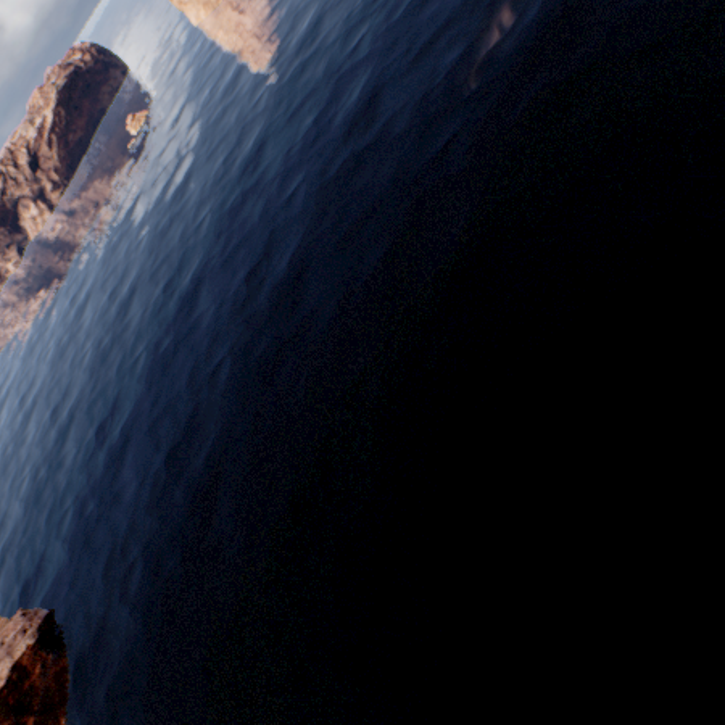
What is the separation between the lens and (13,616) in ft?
188

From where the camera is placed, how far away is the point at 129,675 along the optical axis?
3892cm

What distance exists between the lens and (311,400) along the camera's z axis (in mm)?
39260

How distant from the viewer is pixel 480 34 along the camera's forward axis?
46.2m

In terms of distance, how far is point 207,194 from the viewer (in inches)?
2931

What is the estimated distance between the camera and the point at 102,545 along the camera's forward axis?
5102cm

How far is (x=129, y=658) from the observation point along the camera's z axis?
39.9 metres

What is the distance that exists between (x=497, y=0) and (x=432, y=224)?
895 inches

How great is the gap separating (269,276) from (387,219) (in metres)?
14.7

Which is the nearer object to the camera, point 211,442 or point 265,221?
point 211,442

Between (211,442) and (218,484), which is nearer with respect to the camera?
(218,484)

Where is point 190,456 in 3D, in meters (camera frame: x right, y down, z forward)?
(-15.73, 8.85, 47.26)

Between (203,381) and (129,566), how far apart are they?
726 inches

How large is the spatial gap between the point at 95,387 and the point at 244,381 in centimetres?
3526

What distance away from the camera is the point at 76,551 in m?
54.1

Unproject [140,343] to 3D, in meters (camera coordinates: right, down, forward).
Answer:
(-28.06, -1.98, 67.14)

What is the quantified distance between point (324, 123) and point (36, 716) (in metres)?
65.1

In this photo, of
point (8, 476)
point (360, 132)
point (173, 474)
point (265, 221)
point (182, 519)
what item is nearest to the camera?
point (182, 519)

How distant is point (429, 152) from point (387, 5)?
94.3ft

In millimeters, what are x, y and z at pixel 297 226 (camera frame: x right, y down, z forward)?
(-6403, -13156, 53057)

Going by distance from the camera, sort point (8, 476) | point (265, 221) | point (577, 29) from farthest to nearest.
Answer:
point (8, 476)
point (265, 221)
point (577, 29)

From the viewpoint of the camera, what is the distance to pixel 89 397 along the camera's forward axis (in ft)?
234

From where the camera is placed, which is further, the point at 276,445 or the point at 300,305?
the point at 300,305
